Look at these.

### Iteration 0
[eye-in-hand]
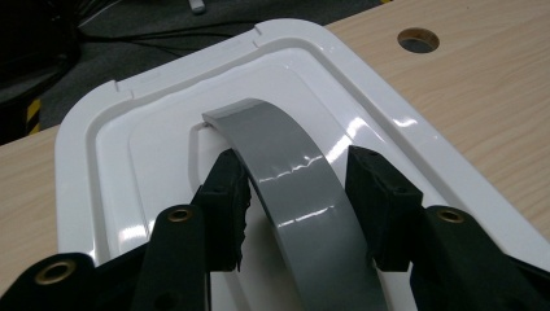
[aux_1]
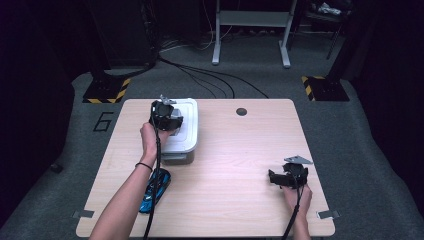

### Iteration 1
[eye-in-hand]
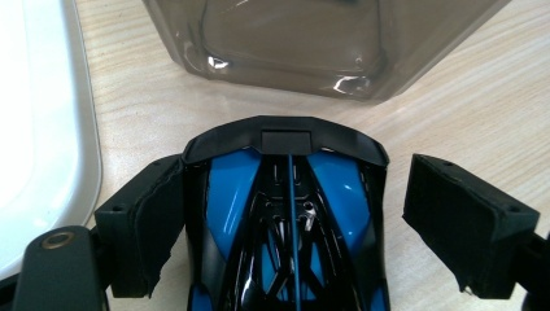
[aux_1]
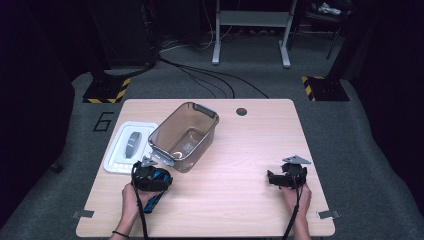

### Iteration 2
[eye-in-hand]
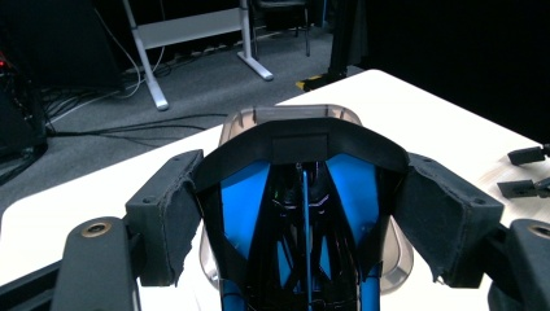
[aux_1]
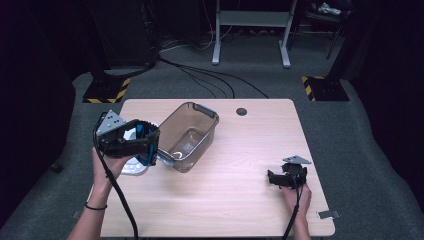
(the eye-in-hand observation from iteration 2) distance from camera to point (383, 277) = 0.20 m
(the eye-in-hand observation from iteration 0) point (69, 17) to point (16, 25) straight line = 0.29 m
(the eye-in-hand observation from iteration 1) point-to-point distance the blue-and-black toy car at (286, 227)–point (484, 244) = 0.05 m
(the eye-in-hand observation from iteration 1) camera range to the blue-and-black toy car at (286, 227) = 0.08 m
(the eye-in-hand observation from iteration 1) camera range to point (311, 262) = 0.07 m
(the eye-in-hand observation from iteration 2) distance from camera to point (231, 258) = 0.09 m
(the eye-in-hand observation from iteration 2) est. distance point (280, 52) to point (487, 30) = 1.55 m
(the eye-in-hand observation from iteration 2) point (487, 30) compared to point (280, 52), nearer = point (487, 30)
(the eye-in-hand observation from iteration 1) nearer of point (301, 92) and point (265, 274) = point (265, 274)
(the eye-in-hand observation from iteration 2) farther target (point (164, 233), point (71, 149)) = point (71, 149)
